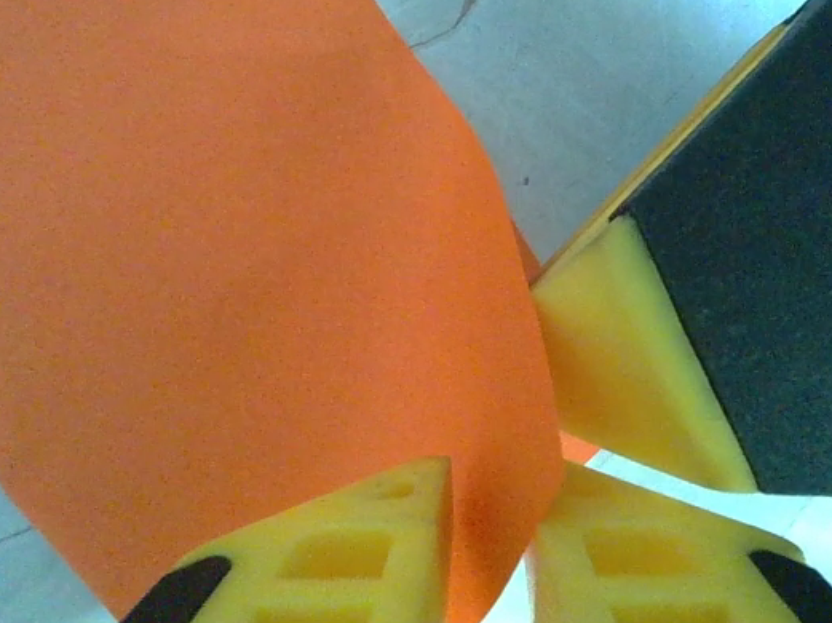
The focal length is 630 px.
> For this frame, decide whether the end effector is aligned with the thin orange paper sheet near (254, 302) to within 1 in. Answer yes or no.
no
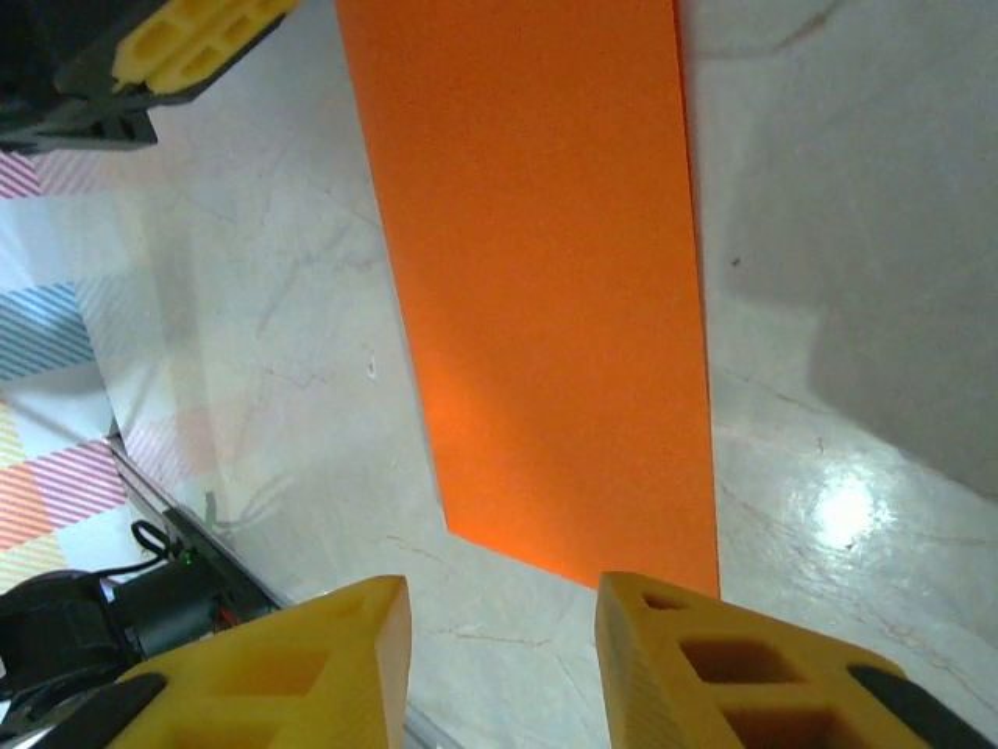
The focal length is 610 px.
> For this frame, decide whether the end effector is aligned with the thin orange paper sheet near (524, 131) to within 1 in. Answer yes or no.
no
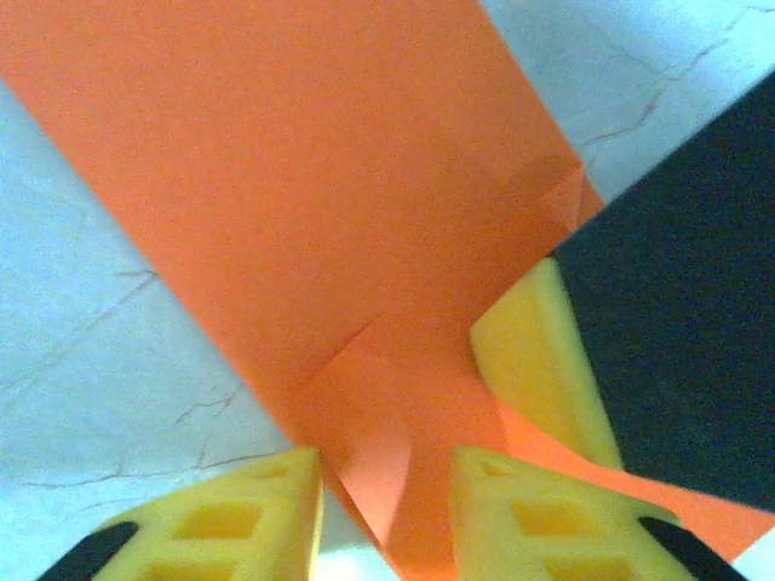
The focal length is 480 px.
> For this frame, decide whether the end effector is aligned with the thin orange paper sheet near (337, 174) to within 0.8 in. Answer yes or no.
no
